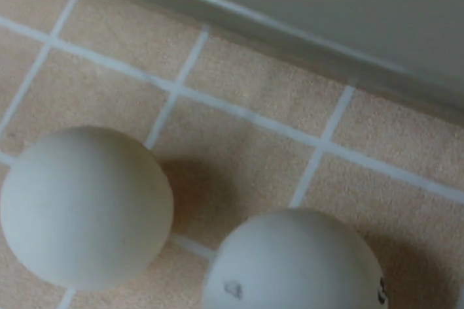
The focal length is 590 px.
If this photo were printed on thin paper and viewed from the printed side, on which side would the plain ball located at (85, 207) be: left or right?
Left.
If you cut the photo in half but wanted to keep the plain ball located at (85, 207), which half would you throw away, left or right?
Right.
